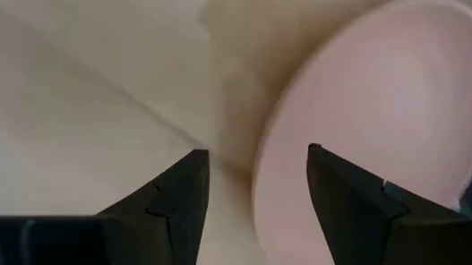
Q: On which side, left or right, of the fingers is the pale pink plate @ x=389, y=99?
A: Right.
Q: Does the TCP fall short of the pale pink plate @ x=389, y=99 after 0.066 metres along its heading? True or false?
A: True.
